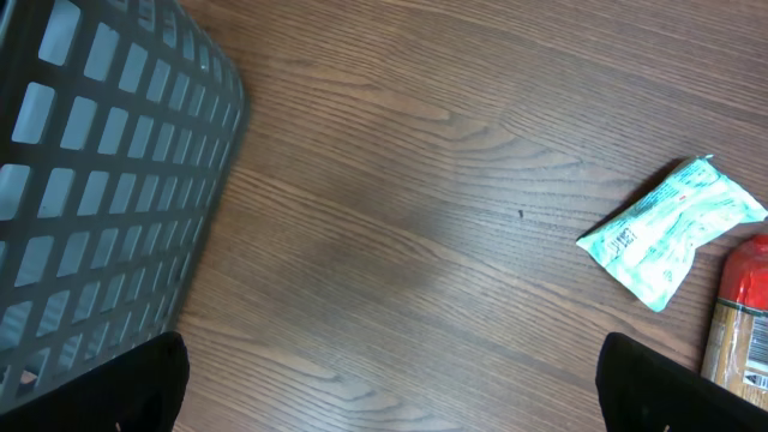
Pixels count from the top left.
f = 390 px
- approach-axis distance from the jaw tips to the teal sachet (m): 0.23
